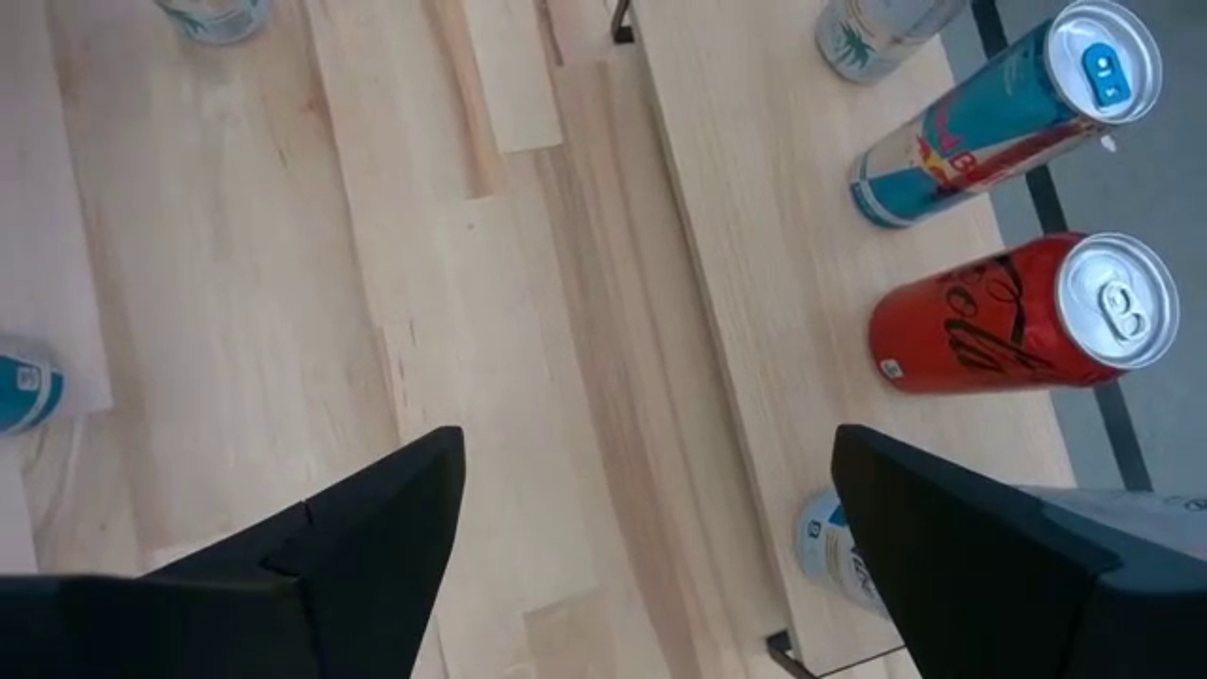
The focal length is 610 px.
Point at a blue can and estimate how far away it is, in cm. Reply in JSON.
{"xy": [998, 104], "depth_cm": 25.6}
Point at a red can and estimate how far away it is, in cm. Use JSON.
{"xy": [1021, 310], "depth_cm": 24.5}
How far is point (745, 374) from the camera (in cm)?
34.0
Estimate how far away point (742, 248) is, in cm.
34.8
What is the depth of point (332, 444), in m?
0.339
